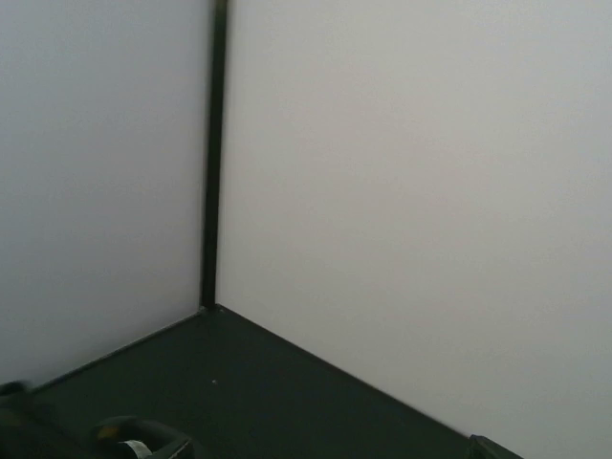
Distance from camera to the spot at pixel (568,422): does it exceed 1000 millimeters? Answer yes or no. no
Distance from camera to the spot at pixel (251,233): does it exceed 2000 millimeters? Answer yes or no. no
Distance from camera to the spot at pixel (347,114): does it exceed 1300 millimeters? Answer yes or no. no
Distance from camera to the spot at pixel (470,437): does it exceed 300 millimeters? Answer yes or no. yes
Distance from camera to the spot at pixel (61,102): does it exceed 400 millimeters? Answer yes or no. yes
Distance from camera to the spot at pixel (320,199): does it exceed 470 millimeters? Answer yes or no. yes
